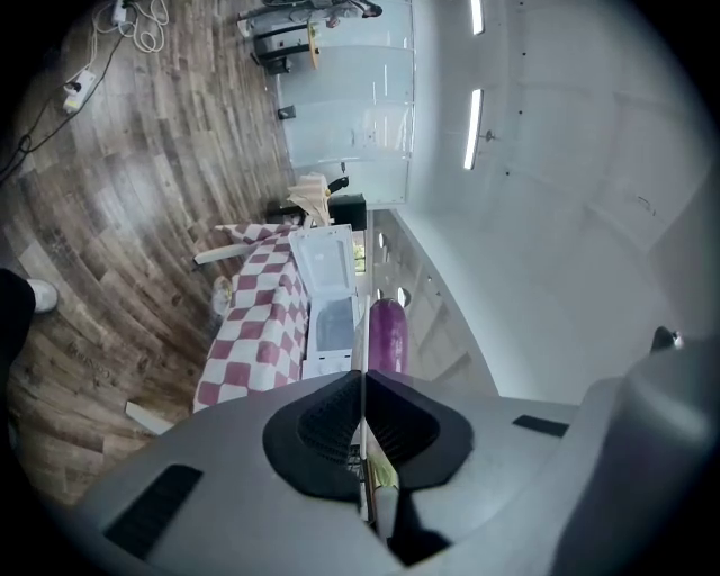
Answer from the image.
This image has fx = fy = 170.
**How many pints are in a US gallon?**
There are 8 US pints in a US gallon.

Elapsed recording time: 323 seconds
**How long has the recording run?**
323 seconds

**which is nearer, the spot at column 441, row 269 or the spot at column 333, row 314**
Pretty sure it's the spot at column 333, row 314.

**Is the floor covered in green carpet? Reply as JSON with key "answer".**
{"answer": "no"}

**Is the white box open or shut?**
It's open.

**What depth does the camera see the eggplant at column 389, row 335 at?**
15 cm from the camera.

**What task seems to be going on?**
A gripper seems to be handling a purple vegetable at a table with a checkered cloth.

